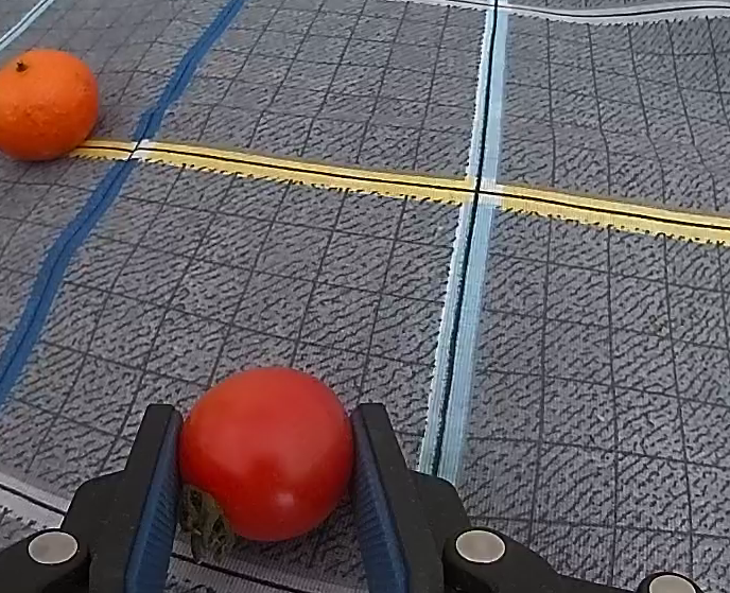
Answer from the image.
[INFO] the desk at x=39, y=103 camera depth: 17 centimeters
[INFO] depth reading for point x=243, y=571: 12 centimeters
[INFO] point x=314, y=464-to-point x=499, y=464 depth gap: 2 centimeters
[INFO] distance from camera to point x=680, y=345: 14 centimeters
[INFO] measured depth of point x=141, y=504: 9 centimeters
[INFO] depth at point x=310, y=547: 12 centimeters
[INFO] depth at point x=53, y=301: 15 centimeters
